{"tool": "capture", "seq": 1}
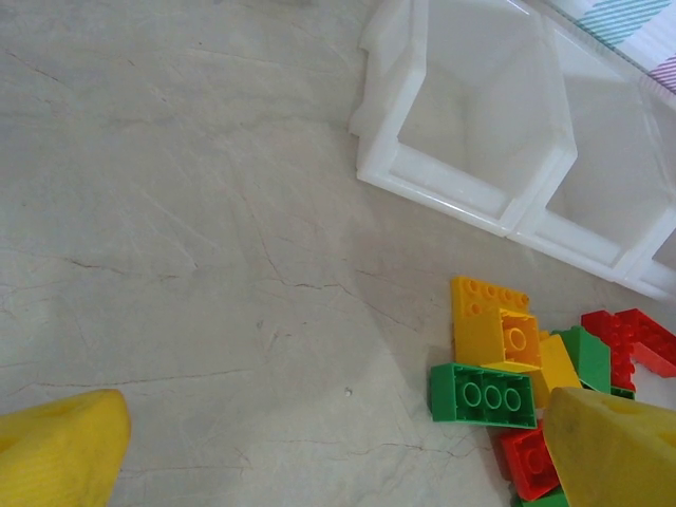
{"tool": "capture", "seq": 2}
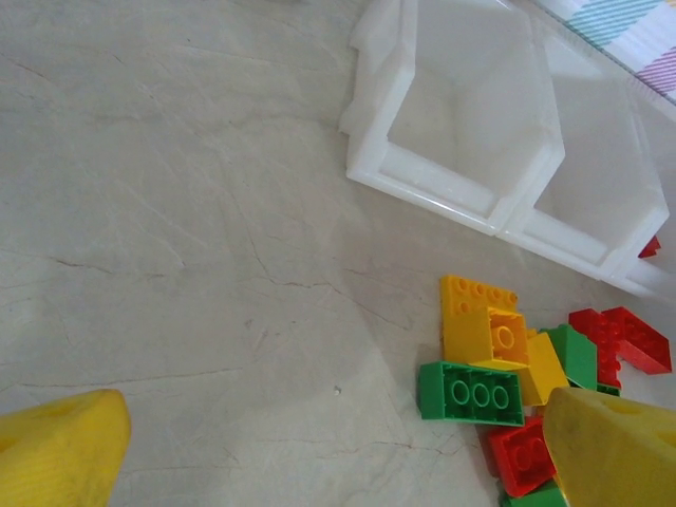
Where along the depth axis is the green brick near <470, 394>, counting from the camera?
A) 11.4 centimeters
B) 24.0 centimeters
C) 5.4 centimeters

B) 24.0 centimeters

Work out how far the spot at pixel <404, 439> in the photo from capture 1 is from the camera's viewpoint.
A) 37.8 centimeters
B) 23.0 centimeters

B) 23.0 centimeters

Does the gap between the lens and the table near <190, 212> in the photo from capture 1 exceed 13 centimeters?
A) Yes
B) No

A) Yes

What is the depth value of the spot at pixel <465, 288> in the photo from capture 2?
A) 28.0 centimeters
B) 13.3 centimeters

A) 28.0 centimeters

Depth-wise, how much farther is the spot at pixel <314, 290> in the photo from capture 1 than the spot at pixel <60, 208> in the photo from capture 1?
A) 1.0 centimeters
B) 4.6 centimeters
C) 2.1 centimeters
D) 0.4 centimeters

B) 4.6 centimeters

